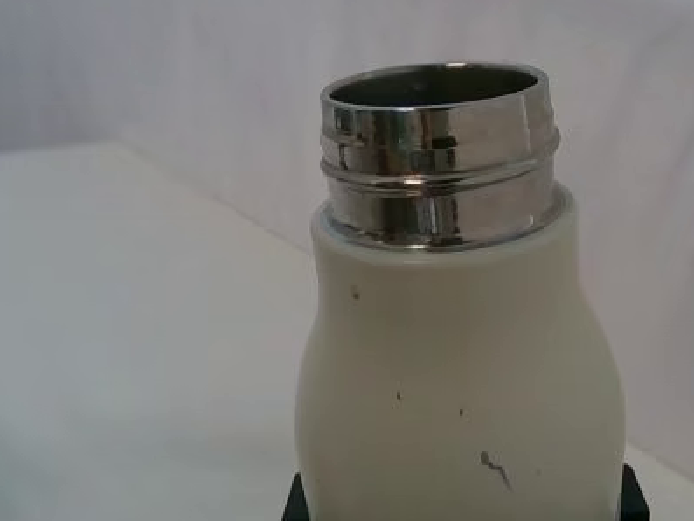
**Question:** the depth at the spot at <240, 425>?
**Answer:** About 16.6 in

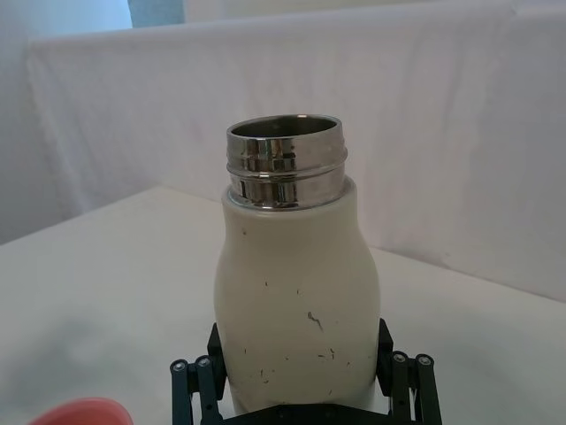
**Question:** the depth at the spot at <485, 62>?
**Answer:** About 13.0 in

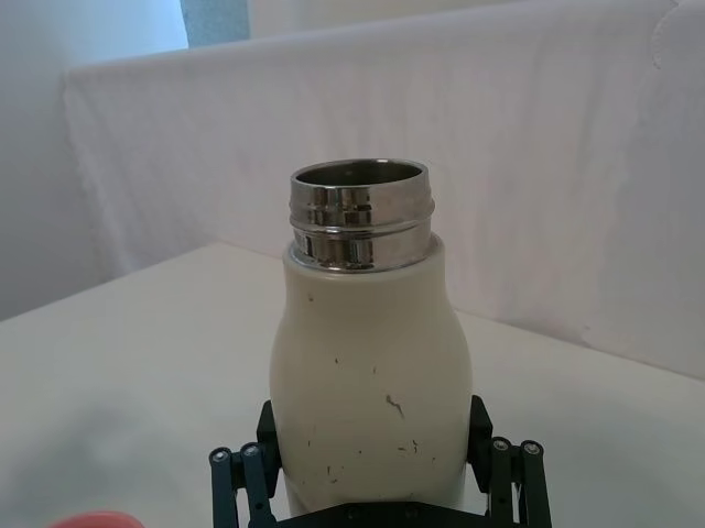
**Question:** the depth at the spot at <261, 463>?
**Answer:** About 5.7 in

